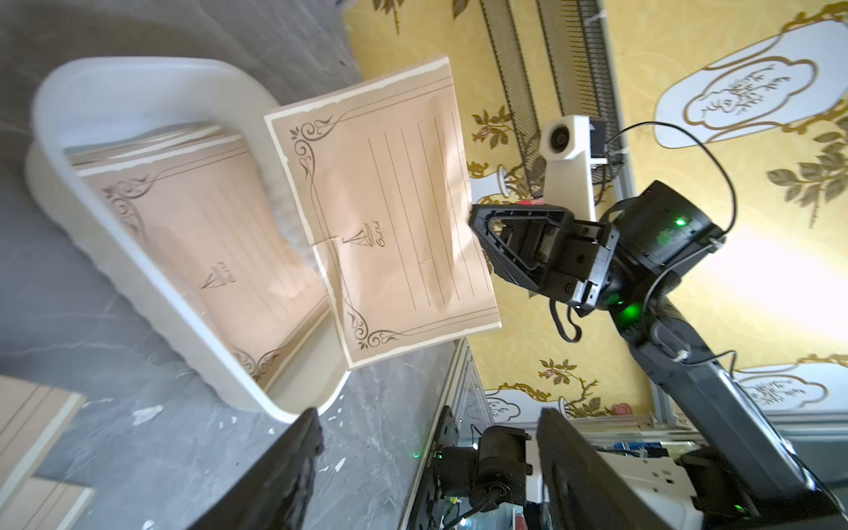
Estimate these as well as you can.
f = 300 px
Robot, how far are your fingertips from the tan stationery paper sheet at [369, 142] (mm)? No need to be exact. The gap is 156 millimeters.
